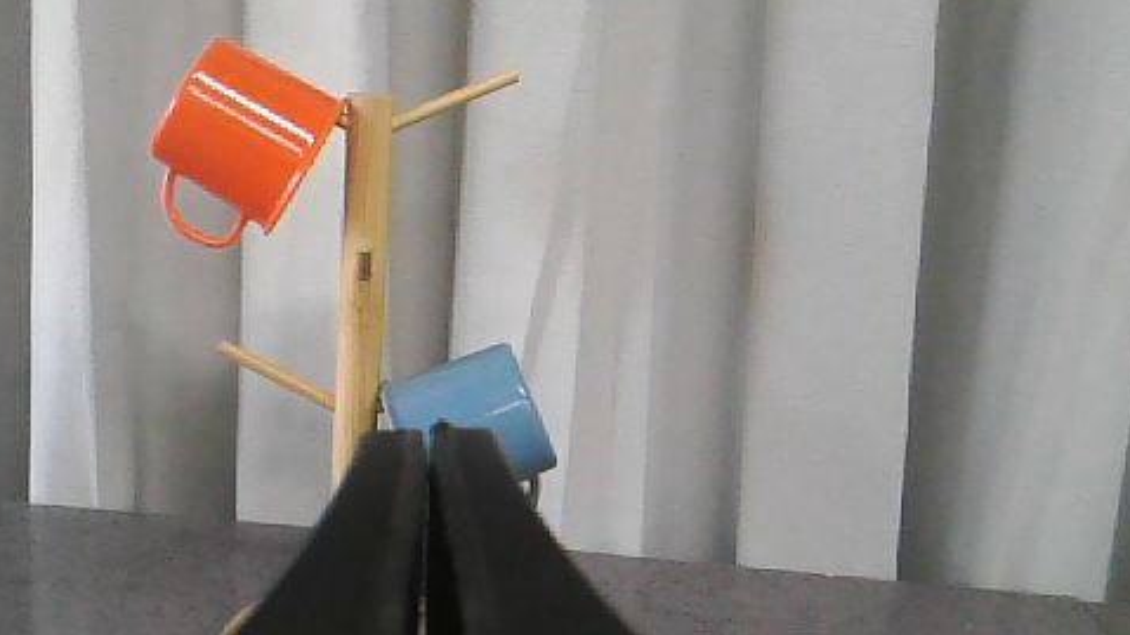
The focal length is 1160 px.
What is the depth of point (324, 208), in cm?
68.2
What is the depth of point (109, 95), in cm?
68.2
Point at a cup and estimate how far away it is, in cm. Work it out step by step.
Pixel: (244, 131)
Edges: (166, 115), (297, 185)
Span in pixels = √((297 − 166)² + (185 − 115)²) = 149 px
Real span ≈ 6.5 cm
Distance = focal length × real span ÷ span in pixels = 1160 × 6.5 ÷ 149 = 50.6 cm
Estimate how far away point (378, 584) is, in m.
0.083
